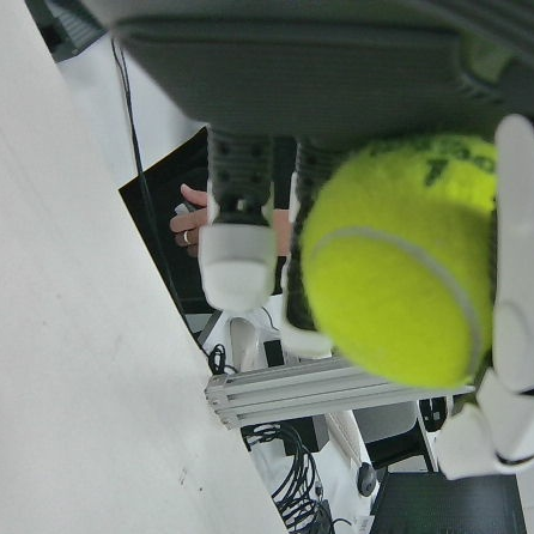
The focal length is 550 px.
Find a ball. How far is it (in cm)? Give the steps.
Location: (396, 244)
Opposite edges: (398, 140), (398, 381)
Apparent size = 381 - 140 = 241 px
True size ≈ 4.7 cm
Distance from the camera = focal length · true size / apparent size = 550 · 4.7 / 241 = 10.7 cm
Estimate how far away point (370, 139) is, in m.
0.105
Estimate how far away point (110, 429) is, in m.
0.477
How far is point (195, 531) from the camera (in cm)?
57.3
